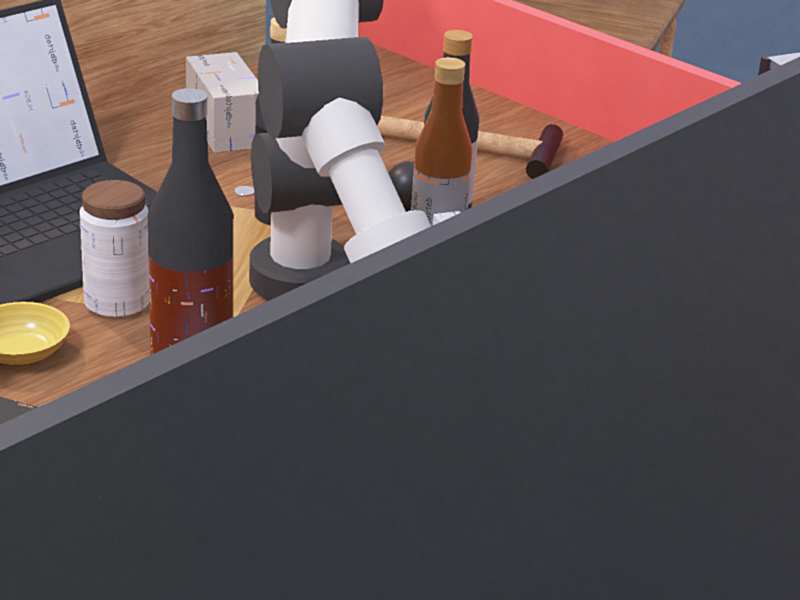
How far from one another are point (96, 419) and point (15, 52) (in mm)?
1039

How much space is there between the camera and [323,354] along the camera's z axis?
1.069 meters

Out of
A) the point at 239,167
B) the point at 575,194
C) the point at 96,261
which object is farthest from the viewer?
the point at 239,167

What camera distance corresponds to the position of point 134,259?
1.643 m

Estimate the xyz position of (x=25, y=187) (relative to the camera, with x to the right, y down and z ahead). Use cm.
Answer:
(-42.3, -12.7, 188.3)

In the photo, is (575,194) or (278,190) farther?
(278,190)

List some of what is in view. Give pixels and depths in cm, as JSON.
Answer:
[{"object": "box", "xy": [225, 98], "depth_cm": 198.5}, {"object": "bottle", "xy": [189, 235], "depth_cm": 144.4}]

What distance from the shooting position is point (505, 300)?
1206 mm

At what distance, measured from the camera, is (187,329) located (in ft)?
4.893

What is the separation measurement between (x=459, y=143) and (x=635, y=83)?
0.420m

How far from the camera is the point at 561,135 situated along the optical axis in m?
2.072

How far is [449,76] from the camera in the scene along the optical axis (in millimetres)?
1687

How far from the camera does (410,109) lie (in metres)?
2.159

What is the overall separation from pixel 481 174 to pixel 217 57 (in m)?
0.369

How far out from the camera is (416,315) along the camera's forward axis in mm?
1130

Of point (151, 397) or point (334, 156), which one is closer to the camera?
point (151, 397)

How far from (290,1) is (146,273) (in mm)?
336

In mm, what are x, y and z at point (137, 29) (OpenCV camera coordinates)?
(-368, -379, 2340)
